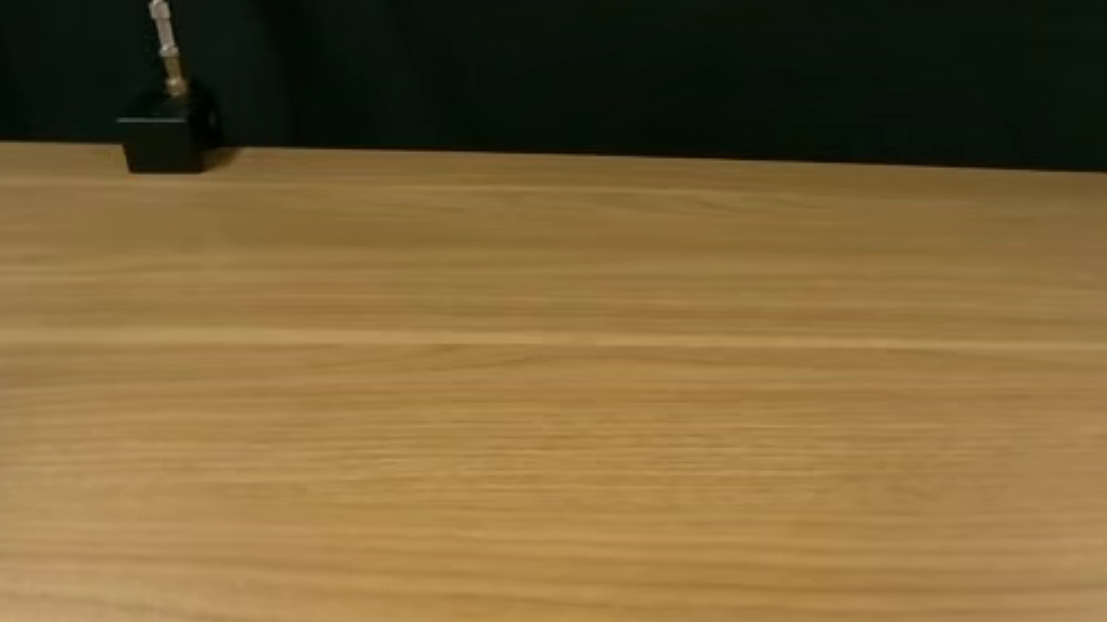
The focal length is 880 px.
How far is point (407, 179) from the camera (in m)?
0.557
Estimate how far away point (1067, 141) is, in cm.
68.5
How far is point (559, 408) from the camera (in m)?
0.374
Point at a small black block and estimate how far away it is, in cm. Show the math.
Pixel: (168, 132)
Endpoints: (122, 138), (219, 128)
Size in pixels = sqrt((219 - 122)**2 + (138 - 128)**2) = 98 px
Physical size ~ 6.3 cm
Depth = focal length * physical size / size in pixels = 880 * 6.3 / 98 = 56.6 cm
